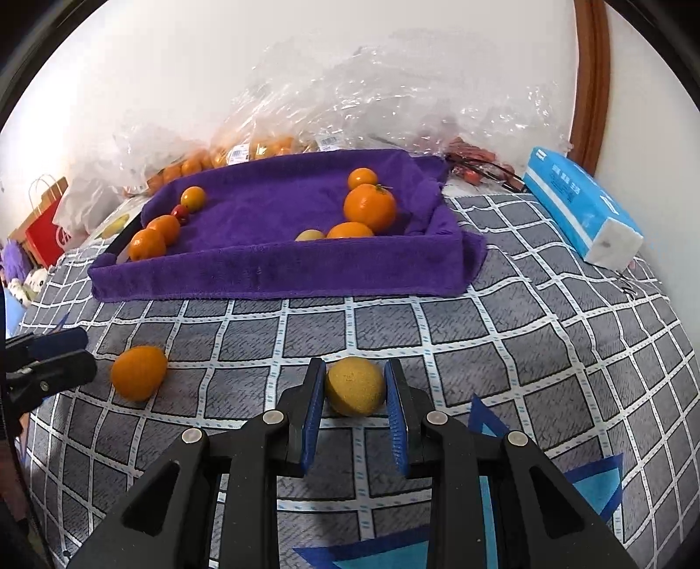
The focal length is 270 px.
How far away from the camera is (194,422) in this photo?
0.379ft

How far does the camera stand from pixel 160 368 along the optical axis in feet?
0.423

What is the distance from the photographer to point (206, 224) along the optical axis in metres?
0.256

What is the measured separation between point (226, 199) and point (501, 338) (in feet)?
1.081

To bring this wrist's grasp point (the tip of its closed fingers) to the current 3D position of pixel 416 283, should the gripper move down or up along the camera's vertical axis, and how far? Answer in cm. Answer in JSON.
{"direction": "up", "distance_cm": 4.6}

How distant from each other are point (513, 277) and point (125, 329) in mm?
305

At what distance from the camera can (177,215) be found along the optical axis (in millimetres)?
249

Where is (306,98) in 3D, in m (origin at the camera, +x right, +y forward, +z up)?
(-0.078, 0.343, 0.321)

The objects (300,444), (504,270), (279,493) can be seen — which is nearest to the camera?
(300,444)

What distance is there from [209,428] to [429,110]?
39.6cm

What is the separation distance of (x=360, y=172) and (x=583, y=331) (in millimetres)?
246

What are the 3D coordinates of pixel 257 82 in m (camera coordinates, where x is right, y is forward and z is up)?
(-0.161, 0.315, 0.353)

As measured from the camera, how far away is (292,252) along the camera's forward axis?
16.2 cm

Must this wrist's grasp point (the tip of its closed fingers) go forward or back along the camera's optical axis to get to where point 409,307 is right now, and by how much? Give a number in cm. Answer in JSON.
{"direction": "forward", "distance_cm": 3.9}

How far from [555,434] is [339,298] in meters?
0.157

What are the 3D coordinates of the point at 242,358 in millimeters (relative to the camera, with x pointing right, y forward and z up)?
(-68, 148, -36)

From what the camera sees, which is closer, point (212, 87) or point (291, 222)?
point (291, 222)

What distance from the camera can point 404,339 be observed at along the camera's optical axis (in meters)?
0.151

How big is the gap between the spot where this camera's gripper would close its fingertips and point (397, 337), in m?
0.036

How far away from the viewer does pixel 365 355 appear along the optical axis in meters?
0.145

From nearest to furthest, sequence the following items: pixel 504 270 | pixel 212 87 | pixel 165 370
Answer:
pixel 165 370 < pixel 504 270 < pixel 212 87

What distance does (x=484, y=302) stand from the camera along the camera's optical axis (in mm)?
167

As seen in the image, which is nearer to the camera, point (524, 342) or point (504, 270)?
point (524, 342)

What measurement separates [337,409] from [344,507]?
0.045 metres

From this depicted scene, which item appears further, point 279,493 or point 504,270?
point 504,270

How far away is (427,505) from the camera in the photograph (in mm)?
86

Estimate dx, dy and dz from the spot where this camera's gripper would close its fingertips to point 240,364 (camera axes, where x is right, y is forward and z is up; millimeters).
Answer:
(-68, 14, -2)
